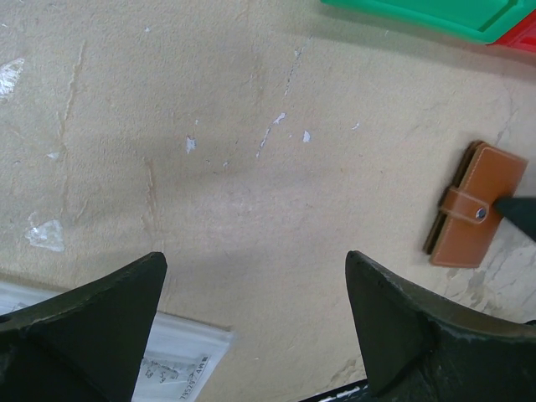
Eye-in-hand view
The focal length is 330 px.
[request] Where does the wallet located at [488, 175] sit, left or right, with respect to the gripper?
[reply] Right.
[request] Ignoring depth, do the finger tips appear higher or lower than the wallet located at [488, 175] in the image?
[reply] Lower.
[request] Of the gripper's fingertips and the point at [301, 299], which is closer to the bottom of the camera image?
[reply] The point at [301, 299].
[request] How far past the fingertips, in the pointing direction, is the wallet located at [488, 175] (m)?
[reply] 0.105 meters.
